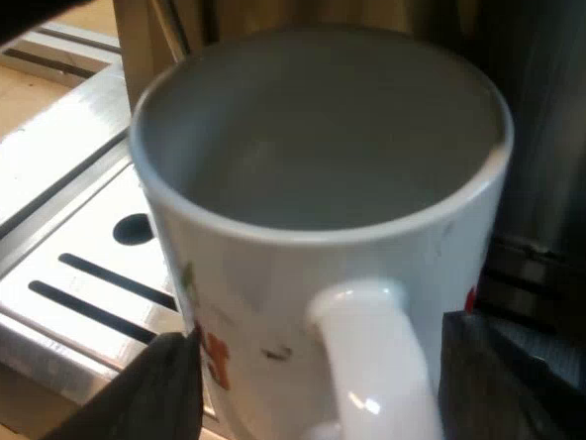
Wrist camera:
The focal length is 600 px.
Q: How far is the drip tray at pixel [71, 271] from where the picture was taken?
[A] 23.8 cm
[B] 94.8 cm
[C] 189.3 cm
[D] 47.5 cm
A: [A] 23.8 cm
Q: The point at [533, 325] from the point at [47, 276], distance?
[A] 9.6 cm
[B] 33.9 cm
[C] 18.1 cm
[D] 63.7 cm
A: [C] 18.1 cm
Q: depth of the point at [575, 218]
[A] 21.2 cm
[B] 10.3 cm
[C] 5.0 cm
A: [A] 21.2 cm
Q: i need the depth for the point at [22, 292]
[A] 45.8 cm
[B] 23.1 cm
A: [B] 23.1 cm
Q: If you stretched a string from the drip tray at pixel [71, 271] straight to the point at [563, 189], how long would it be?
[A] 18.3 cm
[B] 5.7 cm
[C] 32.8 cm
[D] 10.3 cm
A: [A] 18.3 cm
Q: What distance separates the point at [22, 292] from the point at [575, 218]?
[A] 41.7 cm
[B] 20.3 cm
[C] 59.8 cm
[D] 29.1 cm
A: [B] 20.3 cm
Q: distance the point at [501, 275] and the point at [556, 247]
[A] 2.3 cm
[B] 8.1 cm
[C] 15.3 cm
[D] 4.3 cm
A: [A] 2.3 cm
